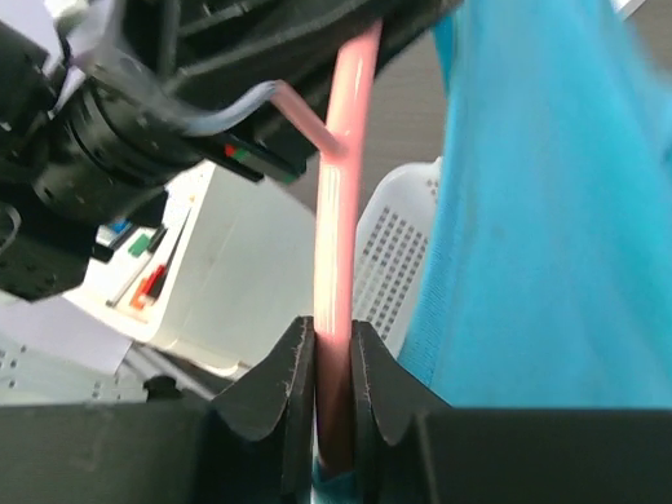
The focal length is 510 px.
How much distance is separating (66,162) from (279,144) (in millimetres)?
111

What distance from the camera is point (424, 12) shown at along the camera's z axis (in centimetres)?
13.0

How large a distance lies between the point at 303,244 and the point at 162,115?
386 millimetres

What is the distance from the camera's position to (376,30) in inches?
5.25

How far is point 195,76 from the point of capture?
5.63 inches

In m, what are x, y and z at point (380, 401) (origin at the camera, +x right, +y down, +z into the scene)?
(0.007, 0.024, 0.082)

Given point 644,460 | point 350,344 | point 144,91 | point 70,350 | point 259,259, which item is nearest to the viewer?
point 644,460

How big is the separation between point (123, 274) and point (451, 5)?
479mm

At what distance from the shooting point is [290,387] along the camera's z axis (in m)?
0.090

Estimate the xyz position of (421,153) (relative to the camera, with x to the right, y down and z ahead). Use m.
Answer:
(0.118, -0.135, 0.696)

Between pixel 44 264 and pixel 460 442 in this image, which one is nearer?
pixel 460 442

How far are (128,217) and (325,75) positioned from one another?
151 mm

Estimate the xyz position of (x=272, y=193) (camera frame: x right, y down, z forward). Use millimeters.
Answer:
(-63, -57, 500)

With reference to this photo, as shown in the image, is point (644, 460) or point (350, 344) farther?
point (350, 344)

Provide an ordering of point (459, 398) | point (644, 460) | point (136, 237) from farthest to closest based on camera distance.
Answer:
point (136, 237) → point (459, 398) → point (644, 460)

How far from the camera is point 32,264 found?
253mm

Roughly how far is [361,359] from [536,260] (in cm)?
14.1

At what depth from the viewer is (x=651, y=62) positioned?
548mm

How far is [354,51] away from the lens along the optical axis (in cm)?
13.3

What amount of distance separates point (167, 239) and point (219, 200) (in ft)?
0.256

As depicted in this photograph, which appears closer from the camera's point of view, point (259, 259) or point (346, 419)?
point (346, 419)

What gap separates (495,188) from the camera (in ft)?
0.712

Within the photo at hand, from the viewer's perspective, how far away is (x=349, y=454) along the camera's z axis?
4.72 inches
